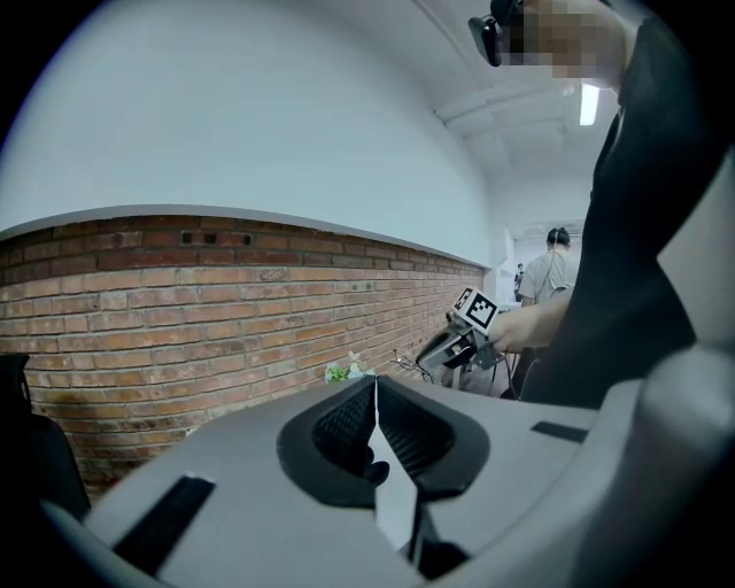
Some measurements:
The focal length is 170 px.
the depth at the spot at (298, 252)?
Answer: The camera is 62.2 cm from the spot at (298, 252).
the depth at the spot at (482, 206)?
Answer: The camera is 203.9 cm from the spot at (482, 206).
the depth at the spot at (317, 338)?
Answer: The camera is 68.8 cm from the spot at (317, 338).
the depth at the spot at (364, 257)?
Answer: The camera is 84.2 cm from the spot at (364, 257).
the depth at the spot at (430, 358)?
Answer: The camera is 32.0 cm from the spot at (430, 358).
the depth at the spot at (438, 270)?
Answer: The camera is 136.5 cm from the spot at (438, 270).
